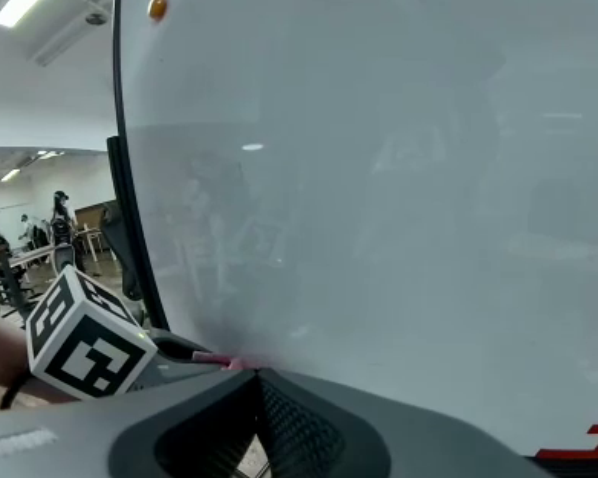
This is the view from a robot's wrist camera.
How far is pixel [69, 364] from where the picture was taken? 92 millimetres
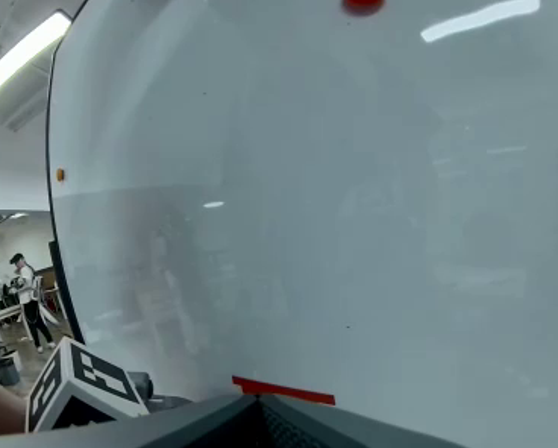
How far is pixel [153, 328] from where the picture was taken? 252 millimetres
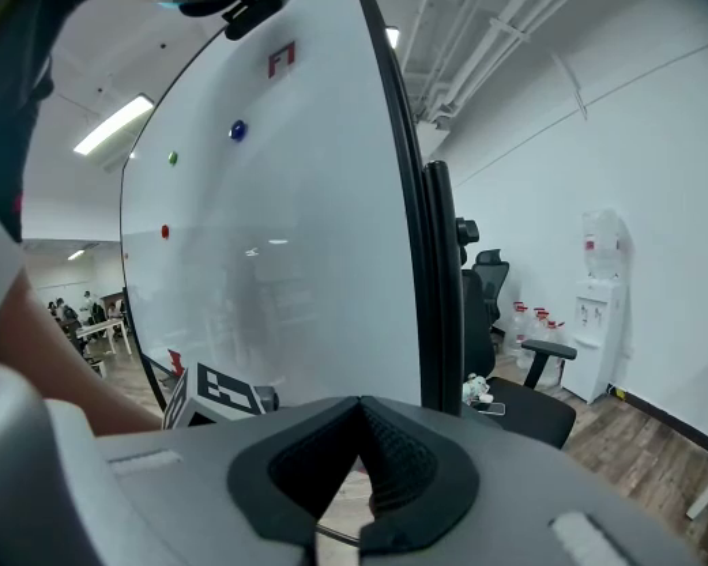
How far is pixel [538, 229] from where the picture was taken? 1489 millimetres
